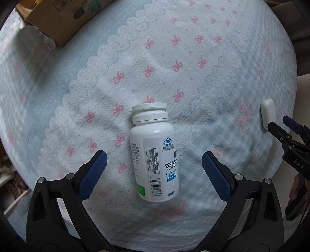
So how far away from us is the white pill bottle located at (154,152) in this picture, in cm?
10.4cm
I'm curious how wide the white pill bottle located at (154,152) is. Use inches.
1.8in
